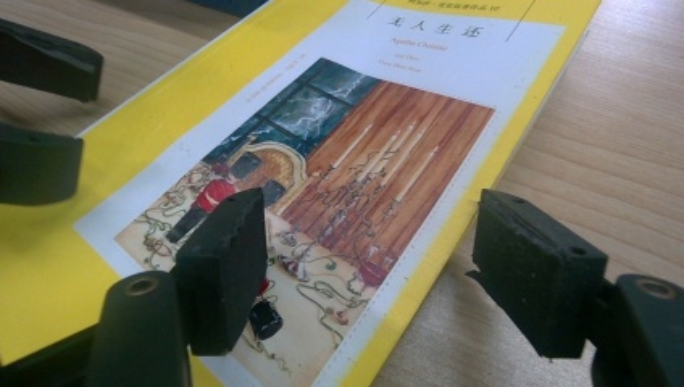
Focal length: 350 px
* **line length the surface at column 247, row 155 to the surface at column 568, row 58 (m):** 0.131
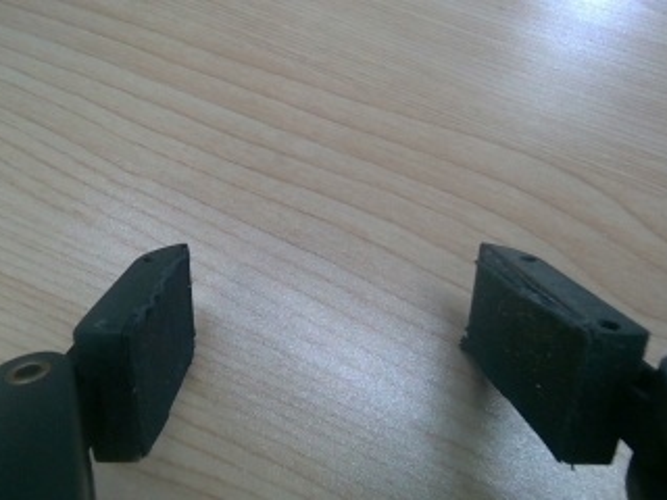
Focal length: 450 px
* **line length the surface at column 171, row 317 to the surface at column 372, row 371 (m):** 0.048
